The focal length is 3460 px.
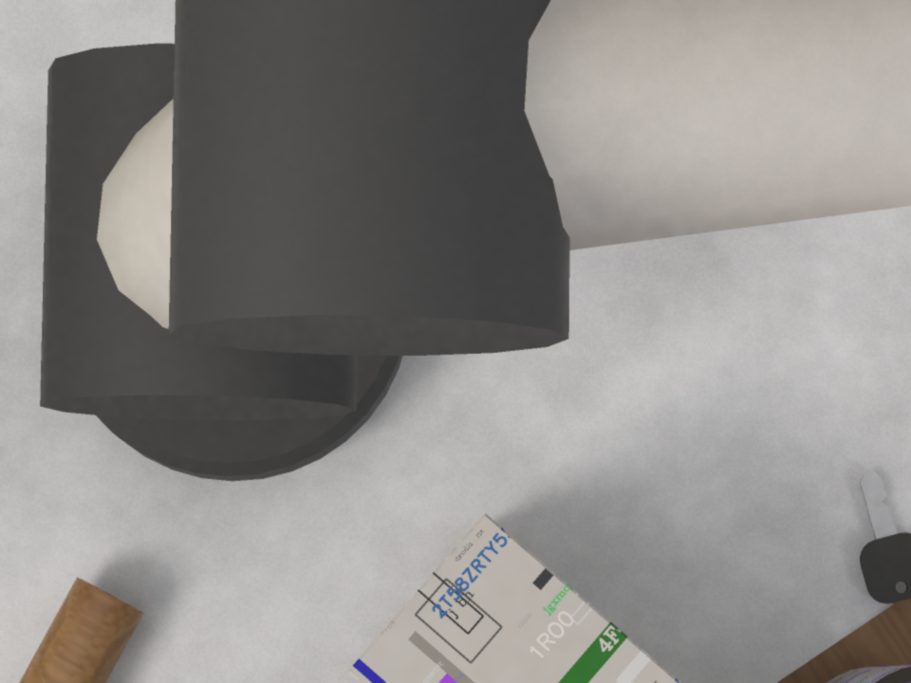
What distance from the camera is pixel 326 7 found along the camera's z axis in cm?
73.1

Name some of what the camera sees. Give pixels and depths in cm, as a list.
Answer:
- key [885,548]: 114.0 cm

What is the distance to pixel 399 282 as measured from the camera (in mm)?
725

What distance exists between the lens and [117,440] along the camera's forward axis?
1145mm

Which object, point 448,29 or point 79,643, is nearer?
point 448,29

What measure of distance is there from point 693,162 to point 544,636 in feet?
1.036

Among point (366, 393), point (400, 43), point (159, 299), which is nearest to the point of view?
point (400, 43)

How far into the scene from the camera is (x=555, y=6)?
0.753 meters

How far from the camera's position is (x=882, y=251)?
1153 mm

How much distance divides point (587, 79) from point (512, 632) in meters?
0.331

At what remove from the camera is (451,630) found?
104.6 centimetres

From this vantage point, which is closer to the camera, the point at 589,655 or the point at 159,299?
the point at 159,299

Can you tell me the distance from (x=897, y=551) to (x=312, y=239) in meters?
0.458

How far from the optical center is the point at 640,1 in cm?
75.6

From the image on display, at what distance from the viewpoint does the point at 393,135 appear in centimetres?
72.8

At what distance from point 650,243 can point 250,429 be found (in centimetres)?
15.0

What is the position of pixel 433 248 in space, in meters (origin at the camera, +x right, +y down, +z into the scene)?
(-0.005, -0.020, 0.728)

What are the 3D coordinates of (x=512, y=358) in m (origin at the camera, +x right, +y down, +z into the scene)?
(0.019, 0.006, 1.149)
